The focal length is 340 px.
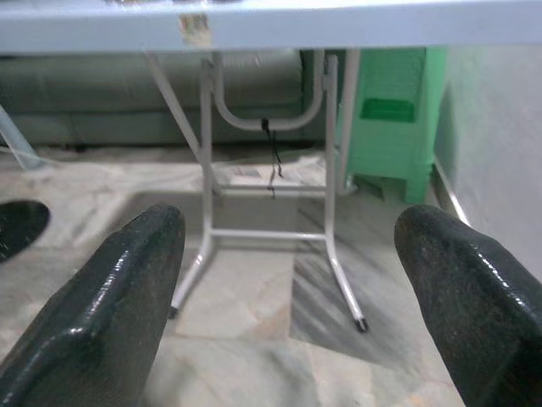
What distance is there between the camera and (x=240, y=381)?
2.519 feet

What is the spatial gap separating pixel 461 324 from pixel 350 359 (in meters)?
0.805

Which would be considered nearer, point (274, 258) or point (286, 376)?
point (286, 376)

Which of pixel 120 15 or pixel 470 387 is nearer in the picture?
pixel 470 387

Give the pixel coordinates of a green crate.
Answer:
(391, 119)

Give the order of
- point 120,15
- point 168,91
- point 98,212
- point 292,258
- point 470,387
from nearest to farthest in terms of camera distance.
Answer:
point 470,387 → point 120,15 → point 168,91 → point 292,258 → point 98,212

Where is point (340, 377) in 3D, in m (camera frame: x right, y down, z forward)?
(0.157, 0.397, 0.757)

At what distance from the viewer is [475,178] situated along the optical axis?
0.936 metres

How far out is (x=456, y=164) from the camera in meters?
1.058

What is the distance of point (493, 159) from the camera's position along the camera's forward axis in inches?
33.48

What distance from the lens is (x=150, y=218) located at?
0.085 metres

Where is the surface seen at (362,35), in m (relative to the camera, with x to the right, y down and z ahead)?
(0.094, -0.166, 0.348)

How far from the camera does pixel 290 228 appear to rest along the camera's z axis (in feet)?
3.713

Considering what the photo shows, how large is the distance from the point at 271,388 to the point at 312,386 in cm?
8.9

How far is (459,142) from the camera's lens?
3.423ft

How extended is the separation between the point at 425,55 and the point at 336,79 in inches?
12.30

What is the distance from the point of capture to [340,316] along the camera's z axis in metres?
0.866

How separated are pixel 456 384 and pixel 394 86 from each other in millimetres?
1062
